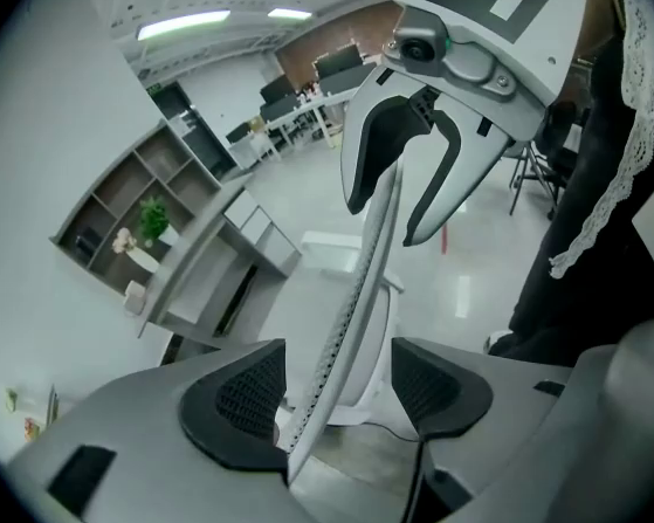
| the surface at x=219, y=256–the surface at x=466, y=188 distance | 137.6 centimeters |
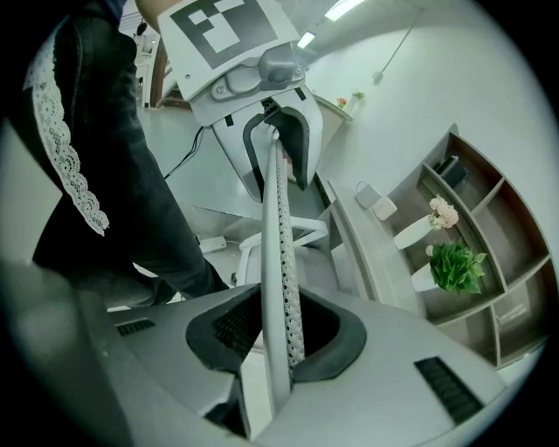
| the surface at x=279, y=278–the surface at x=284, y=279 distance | 0.3 centimeters |
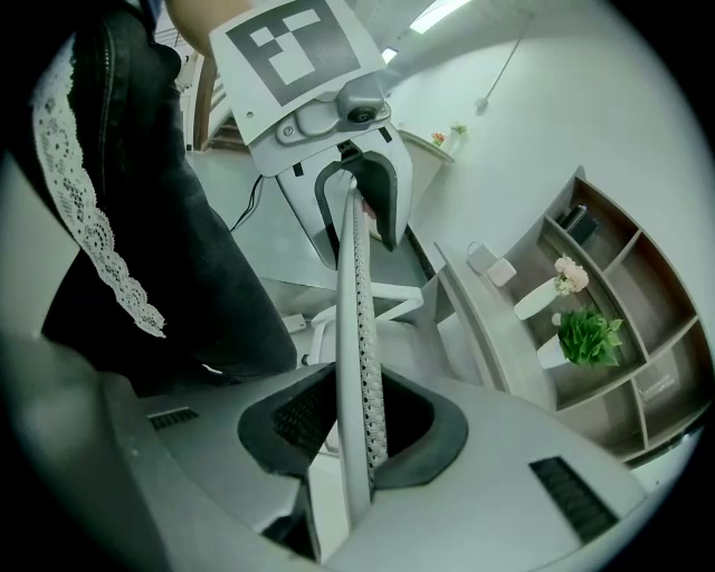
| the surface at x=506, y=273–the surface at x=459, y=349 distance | 44.9 centimeters |
